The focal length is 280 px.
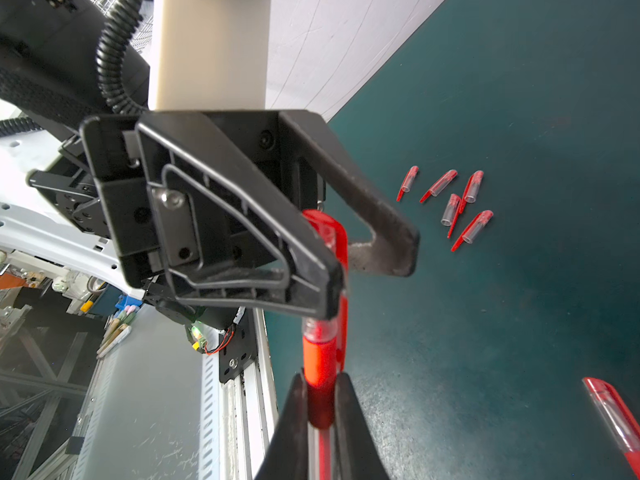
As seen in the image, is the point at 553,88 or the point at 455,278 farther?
the point at 553,88

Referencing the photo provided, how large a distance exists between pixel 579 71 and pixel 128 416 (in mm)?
814

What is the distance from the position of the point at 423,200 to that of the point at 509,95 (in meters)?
0.167

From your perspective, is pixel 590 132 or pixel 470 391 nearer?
pixel 470 391

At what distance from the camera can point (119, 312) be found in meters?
0.758

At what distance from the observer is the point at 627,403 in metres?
0.173

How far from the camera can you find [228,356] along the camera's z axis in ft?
1.325

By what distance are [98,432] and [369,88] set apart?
838mm

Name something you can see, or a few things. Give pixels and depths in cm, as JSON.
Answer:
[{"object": "capped pen", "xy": [318, 357], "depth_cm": 8.5}]

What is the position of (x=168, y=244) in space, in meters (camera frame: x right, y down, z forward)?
(-0.063, 0.002, 0.114)

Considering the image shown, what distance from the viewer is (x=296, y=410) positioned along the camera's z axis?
0.078 metres

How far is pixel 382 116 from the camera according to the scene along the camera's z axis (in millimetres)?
498

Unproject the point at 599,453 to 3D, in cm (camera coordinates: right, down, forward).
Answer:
(16.6, 11.9, 17.0)

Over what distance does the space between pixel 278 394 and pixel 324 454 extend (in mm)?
298

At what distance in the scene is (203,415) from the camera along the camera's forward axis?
0.388 meters

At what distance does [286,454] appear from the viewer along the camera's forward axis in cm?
6.4

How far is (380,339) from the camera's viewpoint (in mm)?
289

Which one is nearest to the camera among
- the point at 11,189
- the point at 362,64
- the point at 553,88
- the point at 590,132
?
the point at 11,189
